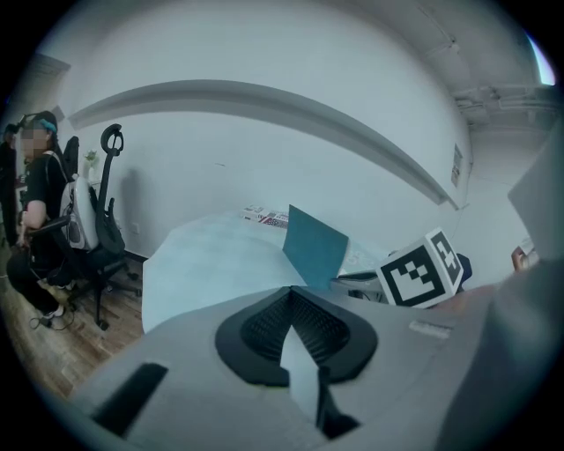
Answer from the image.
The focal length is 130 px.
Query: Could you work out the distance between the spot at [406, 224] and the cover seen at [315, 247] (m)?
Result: About 1.598 meters.
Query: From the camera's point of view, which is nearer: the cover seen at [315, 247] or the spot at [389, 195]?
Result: The closer one is the cover seen at [315, 247].
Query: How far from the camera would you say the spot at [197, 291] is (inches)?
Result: Its depth is about 7.9 inches.
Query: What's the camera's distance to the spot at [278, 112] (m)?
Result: Its depth is about 0.750 meters.
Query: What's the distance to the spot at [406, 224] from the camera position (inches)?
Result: The depth is 46.8 inches.
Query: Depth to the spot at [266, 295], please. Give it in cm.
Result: That's 9.3 centimeters.
